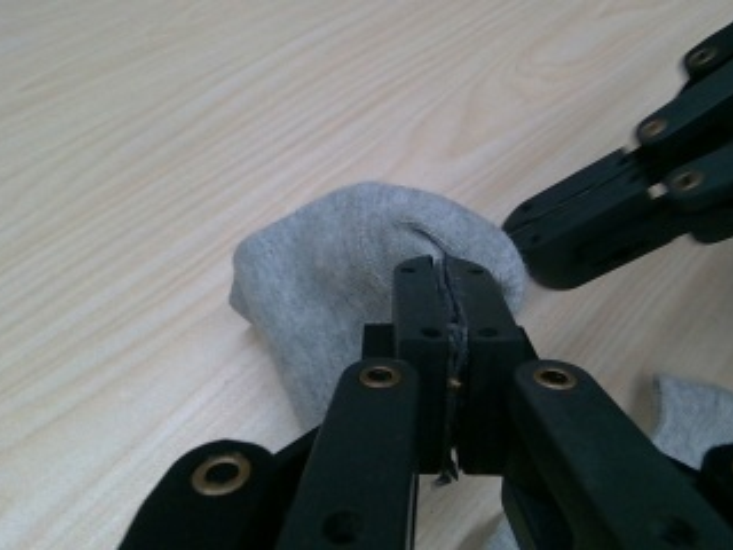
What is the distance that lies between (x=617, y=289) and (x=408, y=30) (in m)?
0.195

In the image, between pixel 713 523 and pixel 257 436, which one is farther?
pixel 257 436

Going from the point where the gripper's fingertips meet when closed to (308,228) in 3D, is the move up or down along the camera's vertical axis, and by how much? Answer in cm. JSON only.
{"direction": "up", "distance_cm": 1.9}

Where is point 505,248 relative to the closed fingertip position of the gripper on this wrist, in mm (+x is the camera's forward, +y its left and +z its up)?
(5, -17, 14)

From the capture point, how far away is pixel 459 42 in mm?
280

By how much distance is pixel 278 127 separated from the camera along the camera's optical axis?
243 millimetres

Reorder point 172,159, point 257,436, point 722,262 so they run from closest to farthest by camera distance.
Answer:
point 257,436 < point 722,262 < point 172,159

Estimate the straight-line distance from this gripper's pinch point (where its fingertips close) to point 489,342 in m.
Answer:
0.038

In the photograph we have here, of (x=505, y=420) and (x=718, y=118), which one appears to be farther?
(x=718, y=118)

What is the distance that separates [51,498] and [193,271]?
85mm

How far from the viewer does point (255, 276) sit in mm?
135

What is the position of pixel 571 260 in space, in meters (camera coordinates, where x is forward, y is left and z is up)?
(0.128, -0.054, 0.004)

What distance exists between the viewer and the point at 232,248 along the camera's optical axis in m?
0.201

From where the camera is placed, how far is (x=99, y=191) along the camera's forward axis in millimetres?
222

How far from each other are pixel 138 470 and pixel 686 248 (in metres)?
0.213

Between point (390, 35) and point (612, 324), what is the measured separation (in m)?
0.206

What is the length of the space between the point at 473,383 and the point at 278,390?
4.10 inches

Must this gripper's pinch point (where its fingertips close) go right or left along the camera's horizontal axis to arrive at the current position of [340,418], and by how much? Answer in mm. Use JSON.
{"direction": "left", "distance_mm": 20}

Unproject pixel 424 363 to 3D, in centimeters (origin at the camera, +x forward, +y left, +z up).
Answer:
(7.7, -0.9, -1.4)

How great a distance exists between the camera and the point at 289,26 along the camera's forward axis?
11.59 inches

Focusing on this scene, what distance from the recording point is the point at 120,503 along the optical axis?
0.149m

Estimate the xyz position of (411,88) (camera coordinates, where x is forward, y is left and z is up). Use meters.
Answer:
(0.257, -0.023, 0.097)

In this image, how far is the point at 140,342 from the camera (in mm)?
179

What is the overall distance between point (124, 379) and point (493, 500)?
126 mm

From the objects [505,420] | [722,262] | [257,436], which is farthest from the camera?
[722,262]

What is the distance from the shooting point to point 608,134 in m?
0.232
